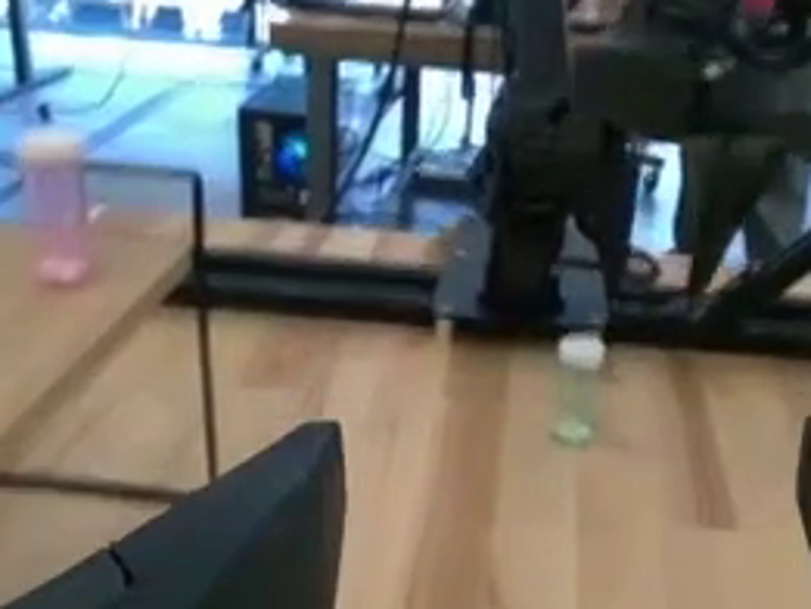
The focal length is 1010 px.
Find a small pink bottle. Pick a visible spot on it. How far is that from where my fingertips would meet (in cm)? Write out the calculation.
Where the fingertips would meet: at (571, 465), depth ≈ 11.0 cm
Small pink bottle: at (51, 144), depth ≈ 40.4 cm
Ahead = object depth − fingertip depth = 40.4 − 11.0 = 29.4 cm
Right of the fingertips ≈ -18.2 cm
Down from the fingertips ≈ -7.8 cm
Distance = √(ahead² + right² + down²) = √(29.4² + (-18.2)² + (-7.8)²) = 35.4 cm
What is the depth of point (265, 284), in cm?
76.9
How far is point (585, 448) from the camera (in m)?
0.607
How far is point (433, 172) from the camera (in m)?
3.107
